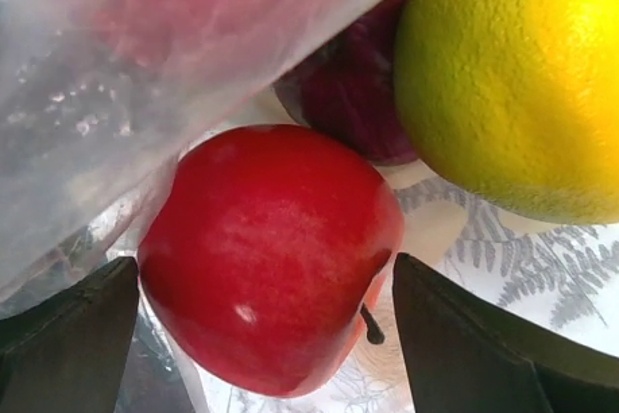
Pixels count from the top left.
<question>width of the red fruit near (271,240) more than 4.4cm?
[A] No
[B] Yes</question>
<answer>B</answer>
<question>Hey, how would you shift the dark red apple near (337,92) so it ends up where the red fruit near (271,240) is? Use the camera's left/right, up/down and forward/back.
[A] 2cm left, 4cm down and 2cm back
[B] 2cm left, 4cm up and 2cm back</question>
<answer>A</answer>
